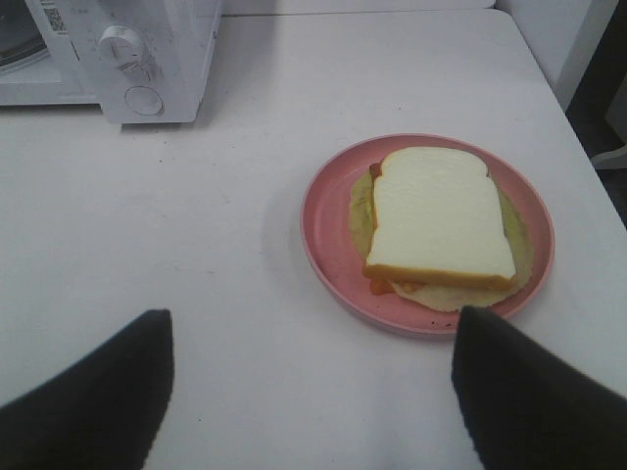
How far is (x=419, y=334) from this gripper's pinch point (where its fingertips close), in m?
0.255

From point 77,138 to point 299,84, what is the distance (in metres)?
0.254

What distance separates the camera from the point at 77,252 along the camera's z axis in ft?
1.424

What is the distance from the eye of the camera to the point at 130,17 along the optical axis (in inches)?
16.83

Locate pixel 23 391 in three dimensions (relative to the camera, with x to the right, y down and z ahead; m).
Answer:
(-0.209, 0.126, 0.356)

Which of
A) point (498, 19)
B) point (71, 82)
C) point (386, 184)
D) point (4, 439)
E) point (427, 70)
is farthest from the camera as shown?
point (498, 19)

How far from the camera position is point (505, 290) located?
0.363 m

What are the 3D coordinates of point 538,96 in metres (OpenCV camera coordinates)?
(0.256, -0.136, 0.563)

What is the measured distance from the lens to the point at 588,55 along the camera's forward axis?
1.811 ft

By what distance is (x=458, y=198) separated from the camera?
0.394 meters

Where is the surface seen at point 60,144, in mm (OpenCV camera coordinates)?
(-270, -76, 527)

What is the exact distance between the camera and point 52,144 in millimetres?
527

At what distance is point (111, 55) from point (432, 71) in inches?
14.26

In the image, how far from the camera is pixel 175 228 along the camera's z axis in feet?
1.470

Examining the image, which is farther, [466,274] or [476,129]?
[476,129]

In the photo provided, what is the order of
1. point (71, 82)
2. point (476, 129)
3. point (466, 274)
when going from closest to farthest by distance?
point (466, 274), point (71, 82), point (476, 129)

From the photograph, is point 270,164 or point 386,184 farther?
point 270,164

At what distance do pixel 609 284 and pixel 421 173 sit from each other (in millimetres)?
175

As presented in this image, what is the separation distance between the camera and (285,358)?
36.4cm

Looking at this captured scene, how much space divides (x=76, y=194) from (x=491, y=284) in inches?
15.18

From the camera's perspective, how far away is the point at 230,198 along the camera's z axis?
0.470 m

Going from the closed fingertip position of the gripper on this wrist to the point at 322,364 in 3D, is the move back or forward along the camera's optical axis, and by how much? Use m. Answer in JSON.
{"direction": "forward", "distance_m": 0.240}

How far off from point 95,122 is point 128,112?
6.5 centimetres

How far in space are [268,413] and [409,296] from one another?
0.435 feet

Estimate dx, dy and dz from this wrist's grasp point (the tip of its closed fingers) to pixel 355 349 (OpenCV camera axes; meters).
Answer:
(0.031, 0.069, 0.247)

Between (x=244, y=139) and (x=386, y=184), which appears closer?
(x=386, y=184)

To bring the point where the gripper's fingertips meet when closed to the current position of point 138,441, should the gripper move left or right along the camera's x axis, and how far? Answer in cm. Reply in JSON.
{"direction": "left", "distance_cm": 3.5}
